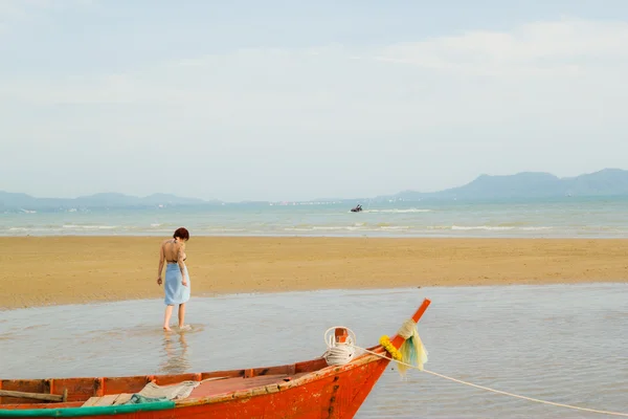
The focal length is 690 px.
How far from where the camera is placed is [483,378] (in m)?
8.14

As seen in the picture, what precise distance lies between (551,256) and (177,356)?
15329 mm

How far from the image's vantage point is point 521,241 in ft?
93.0

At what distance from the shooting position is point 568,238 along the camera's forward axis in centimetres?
3052

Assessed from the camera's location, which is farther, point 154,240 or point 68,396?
point 154,240

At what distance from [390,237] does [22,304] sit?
22587 mm

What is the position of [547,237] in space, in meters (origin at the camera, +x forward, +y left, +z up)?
(31.84, -10.75, -1.27)

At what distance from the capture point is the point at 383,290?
15.5 m

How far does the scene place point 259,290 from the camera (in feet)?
52.1

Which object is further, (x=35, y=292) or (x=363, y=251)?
(x=363, y=251)

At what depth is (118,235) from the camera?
4391cm

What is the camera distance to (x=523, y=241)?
93.0 ft

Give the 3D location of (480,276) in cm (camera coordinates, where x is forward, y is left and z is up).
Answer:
(1742, -420, -167)

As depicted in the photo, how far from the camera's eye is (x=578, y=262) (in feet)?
64.6

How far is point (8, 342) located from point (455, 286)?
374 inches

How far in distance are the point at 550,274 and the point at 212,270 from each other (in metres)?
9.16

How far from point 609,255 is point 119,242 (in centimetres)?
2212

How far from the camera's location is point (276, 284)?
16766 millimetres

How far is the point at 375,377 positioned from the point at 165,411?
1.87 metres

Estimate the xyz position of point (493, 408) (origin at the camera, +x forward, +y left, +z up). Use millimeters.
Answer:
(7102, -1839, -2032)

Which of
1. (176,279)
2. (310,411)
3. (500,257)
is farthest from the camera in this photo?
(500,257)

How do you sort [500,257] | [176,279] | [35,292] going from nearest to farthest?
[176,279] < [35,292] < [500,257]

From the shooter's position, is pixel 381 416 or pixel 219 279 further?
pixel 219 279
